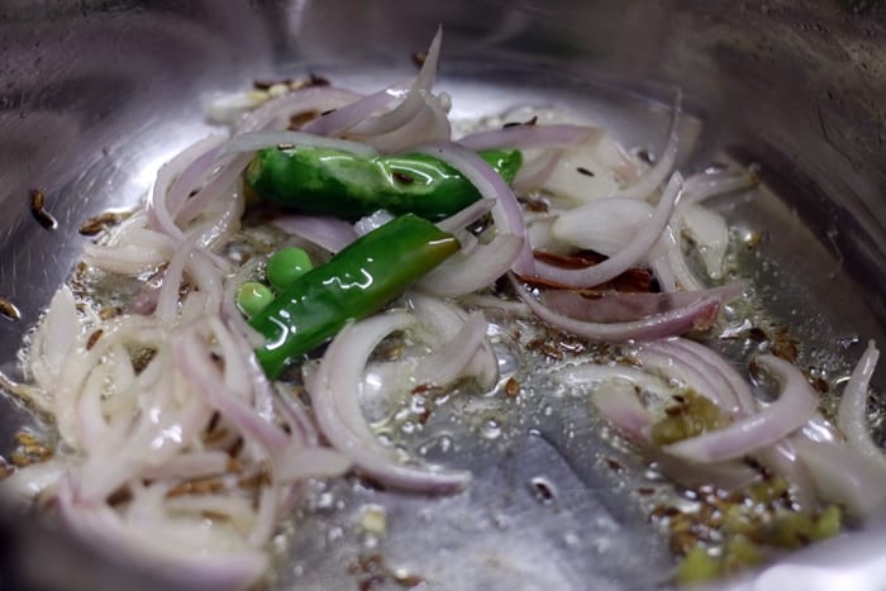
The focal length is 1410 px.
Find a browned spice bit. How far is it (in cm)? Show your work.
Position in the image: (590, 261)
Endpoints: (520, 276), (651, 281)
Apparent span = √((651 - 520)² + (281 - 276)²) = 131 px
Physical span ≈ 2.5 cm
Distance = focal length × physical span / apparent span = 1410 × 2.5 / 131 = 26.9 cm
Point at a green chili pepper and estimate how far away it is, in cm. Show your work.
Position in the image: (367, 181)
Endpoints: (246, 179), (509, 181)
Apparent span = √((509 - 246)² + (181 - 179)²) = 263 px
Physical span ≈ 5.2 cm
Distance = focal length × physical span / apparent span = 1410 × 5.2 / 263 = 27.9 cm
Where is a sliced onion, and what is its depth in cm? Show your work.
Position in the image: (628, 329)
Endpoints: (519, 296), (711, 322)
Apparent span = √((711 - 519)² + (322 - 296)²) = 194 px
Physical span ≈ 3.6 cm
Distance = focal length × physical span / apparent span = 1410 × 3.6 / 194 = 26.2 cm
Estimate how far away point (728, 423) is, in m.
0.249
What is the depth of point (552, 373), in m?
0.264
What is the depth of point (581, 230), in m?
0.280
